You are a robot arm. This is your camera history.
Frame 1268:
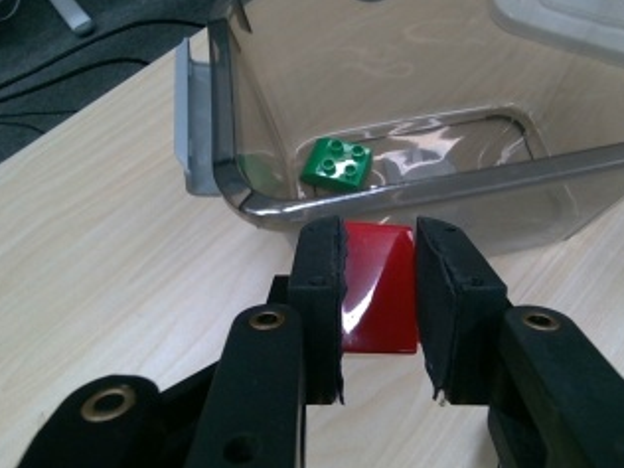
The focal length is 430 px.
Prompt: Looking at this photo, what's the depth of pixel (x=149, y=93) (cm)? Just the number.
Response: 39.8

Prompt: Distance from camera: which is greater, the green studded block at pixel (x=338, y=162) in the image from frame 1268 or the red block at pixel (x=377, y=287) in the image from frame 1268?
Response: green studded block

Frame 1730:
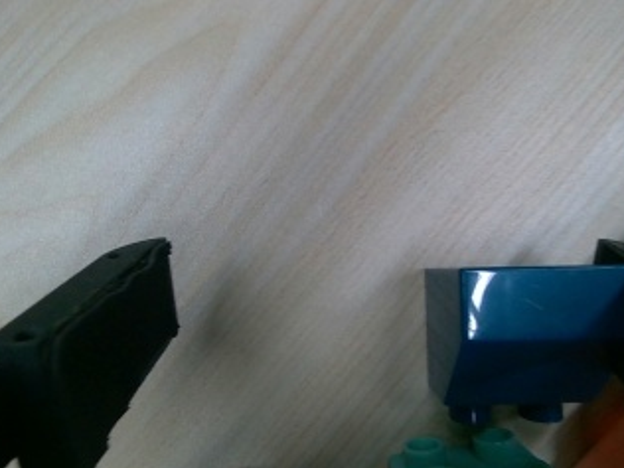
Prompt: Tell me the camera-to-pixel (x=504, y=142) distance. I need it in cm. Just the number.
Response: 10.8

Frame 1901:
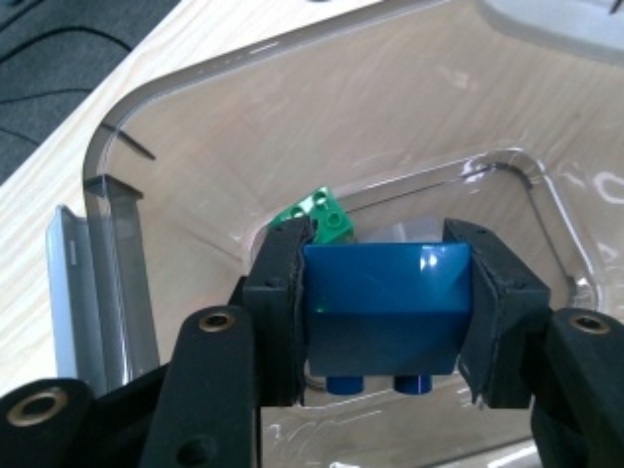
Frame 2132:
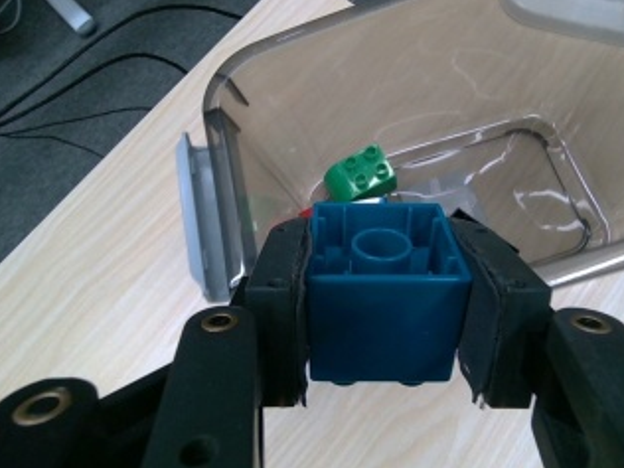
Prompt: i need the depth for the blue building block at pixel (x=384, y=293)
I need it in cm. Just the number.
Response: 8.5

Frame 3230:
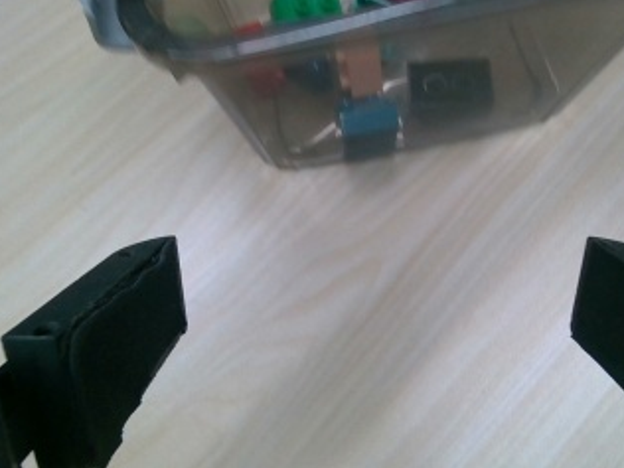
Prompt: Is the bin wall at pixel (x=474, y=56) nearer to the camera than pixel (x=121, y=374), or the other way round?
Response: pixel (x=121, y=374)

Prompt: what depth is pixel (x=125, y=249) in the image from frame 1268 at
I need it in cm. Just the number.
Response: 32.5

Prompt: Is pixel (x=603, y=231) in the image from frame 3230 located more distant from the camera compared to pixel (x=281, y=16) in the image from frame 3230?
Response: No

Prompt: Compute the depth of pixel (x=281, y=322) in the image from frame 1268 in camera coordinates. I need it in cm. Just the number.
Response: 7.2

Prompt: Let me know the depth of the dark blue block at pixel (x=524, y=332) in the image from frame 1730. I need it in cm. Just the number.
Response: 7.6

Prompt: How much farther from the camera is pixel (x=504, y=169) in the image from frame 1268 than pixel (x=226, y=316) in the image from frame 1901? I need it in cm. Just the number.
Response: 8.9

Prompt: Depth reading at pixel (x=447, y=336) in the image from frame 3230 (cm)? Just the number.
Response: 22.8

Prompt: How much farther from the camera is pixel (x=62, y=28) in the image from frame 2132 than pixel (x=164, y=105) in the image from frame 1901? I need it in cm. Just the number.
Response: 132.2

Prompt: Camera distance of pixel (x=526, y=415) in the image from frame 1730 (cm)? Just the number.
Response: 9.3

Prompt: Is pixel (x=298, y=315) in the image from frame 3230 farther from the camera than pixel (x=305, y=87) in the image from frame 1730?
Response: Yes

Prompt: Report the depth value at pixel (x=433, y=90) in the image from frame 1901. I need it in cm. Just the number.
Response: 21.1

